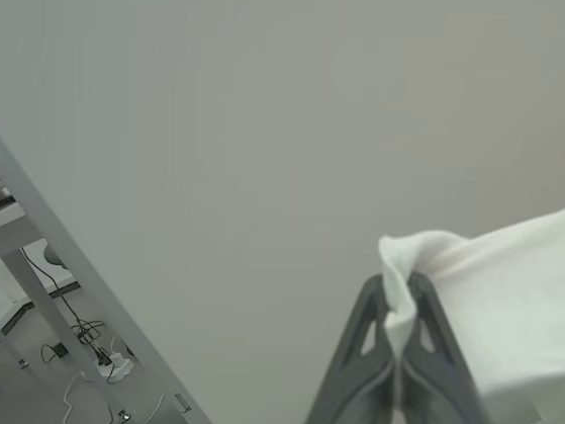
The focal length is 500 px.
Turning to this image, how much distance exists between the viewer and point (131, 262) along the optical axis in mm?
613

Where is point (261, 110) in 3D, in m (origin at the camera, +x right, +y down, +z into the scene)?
(-0.021, -0.107, 0.547)

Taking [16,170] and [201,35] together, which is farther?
[16,170]

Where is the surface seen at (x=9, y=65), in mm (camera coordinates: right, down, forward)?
(-258, -139, 536)

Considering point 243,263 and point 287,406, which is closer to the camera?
point 243,263

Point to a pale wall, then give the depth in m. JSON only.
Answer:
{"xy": [339, 61], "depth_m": 0.528}

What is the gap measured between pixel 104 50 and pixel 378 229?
0.340 metres

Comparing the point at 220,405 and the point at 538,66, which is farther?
the point at 220,405

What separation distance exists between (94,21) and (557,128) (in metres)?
0.508

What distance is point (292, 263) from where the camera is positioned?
61.3 centimetres

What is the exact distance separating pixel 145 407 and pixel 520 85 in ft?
4.857

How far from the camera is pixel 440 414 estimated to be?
68 millimetres

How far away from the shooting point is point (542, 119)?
0.551m

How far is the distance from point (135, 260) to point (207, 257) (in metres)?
0.081

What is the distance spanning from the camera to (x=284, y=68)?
53.0 cm

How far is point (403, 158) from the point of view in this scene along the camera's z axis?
1.860ft

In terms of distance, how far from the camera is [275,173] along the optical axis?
0.574 metres

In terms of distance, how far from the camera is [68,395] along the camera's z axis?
1932 mm
